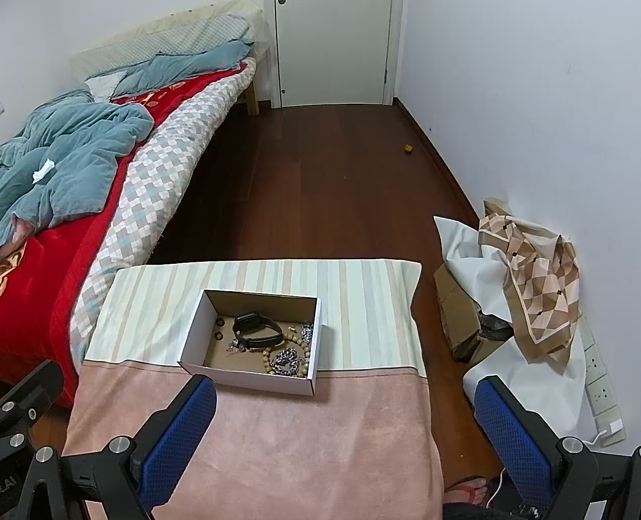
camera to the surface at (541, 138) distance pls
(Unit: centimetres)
Around 70.9 centimetres.
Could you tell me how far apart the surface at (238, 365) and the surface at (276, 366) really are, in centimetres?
The distance is about 6.0 centimetres.
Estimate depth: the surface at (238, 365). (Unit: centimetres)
Roughly 43.4 centimetres.
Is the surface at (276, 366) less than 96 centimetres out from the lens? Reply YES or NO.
YES
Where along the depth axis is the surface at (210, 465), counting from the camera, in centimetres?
It's about 33.4 centimetres away.
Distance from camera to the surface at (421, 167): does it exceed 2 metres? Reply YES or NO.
NO
